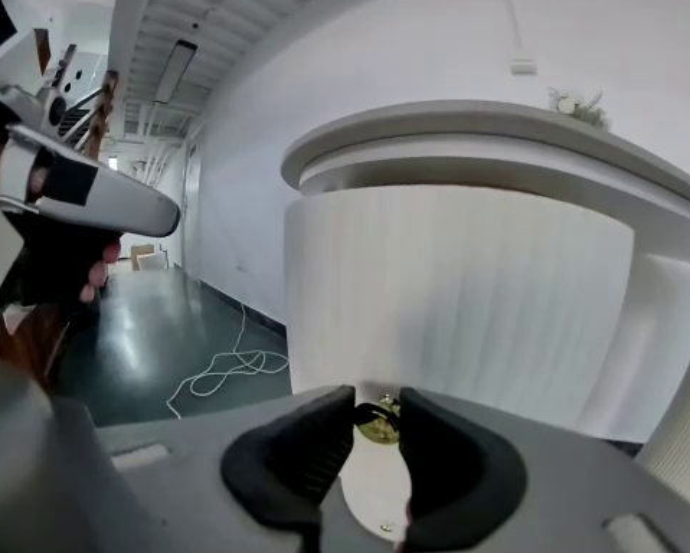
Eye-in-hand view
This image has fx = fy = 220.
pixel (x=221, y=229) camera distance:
1.9 metres.
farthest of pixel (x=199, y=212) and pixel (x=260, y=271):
Pixel (x=199, y=212).
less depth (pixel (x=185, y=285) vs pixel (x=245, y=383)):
Pixel (x=245, y=383).
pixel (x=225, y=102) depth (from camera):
1.8 metres.
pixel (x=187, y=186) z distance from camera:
2.7 metres.
